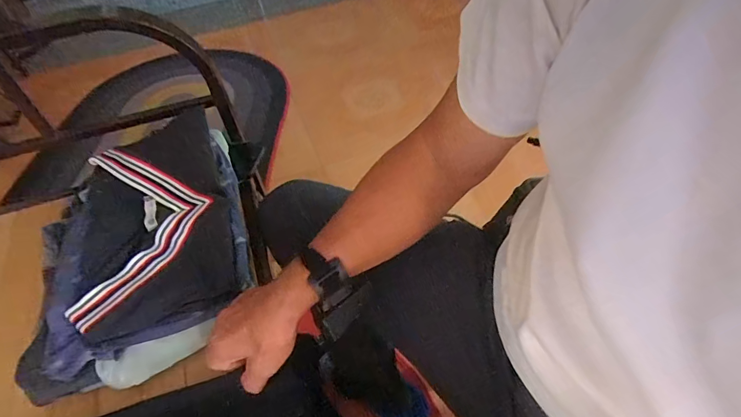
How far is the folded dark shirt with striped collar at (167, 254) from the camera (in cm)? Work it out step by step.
Endpoints: (186, 109), (185, 319)
Real size ≈ 28.0 cm
Size in pixels = √((186 − 185)² + (319 − 109)²) = 210 px
Focal length ≈ 410 px
Depth = focal length × real size / size in pixels = 410 × 28.0 / 210 = 54.7 cm
